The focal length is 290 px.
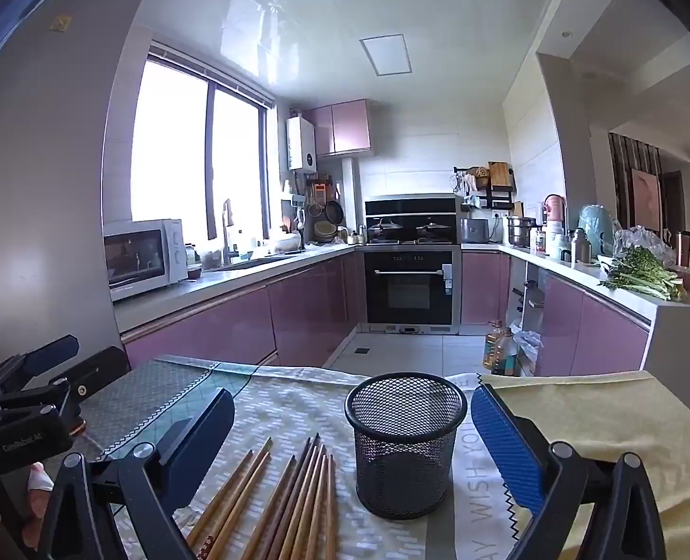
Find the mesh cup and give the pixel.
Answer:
(406, 451)

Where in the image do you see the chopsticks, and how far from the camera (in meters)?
(282, 514), 0.175 meters

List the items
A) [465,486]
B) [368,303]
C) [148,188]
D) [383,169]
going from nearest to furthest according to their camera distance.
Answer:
[465,486]
[148,188]
[368,303]
[383,169]

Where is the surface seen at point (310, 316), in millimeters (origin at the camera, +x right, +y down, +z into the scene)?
(-198, 206, 1639)

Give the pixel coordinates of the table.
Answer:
(634,432)

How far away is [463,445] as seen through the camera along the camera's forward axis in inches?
9.48

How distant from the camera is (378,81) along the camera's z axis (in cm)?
207.5

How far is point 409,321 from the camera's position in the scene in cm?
241.1

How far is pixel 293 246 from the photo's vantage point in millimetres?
2211

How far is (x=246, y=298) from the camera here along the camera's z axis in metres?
1.066

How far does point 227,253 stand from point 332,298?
2.581 ft

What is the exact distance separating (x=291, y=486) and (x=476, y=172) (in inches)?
111.30

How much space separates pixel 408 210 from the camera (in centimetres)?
260.9

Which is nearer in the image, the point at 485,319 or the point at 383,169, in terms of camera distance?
the point at 485,319

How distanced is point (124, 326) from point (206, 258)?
961 millimetres

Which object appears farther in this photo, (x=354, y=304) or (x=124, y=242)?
(x=354, y=304)

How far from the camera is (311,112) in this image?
259.8cm

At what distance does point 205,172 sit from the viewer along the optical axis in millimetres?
1655

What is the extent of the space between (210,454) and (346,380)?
329mm

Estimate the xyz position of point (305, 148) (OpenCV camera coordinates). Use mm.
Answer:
(-358, -1196, 2440)
